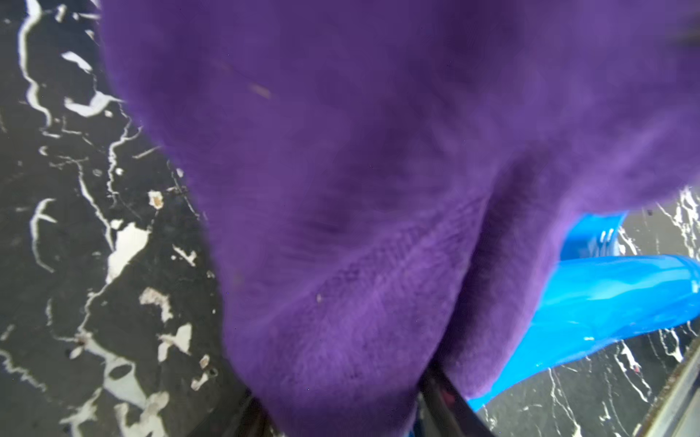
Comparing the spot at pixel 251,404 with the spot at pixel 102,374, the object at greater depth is the spot at pixel 102,374.
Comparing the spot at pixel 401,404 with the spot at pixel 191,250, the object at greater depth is the spot at pixel 191,250.
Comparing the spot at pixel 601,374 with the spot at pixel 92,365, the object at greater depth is the spot at pixel 601,374.
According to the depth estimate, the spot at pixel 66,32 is 4.4 inches from the camera.
